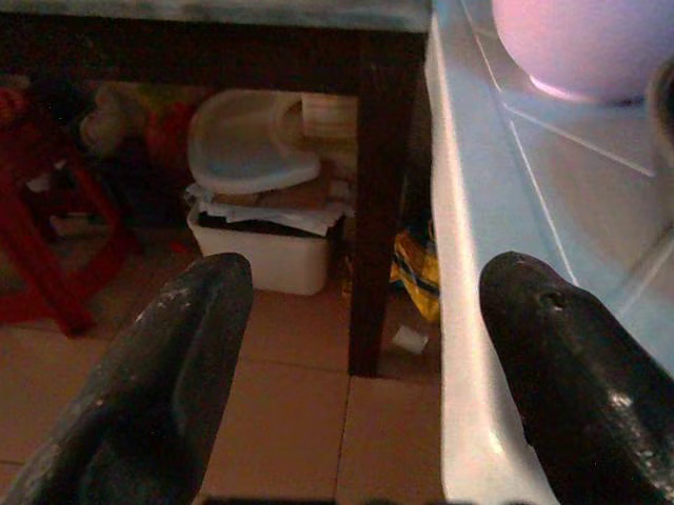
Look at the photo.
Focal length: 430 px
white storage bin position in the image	262,246
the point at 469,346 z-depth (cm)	11.9
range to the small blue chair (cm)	No small blue chair in this image
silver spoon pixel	No silver spoon visible
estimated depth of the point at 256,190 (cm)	86.1
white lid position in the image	248,146
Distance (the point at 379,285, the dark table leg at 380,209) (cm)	15.9
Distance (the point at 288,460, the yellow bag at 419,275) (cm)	41.5
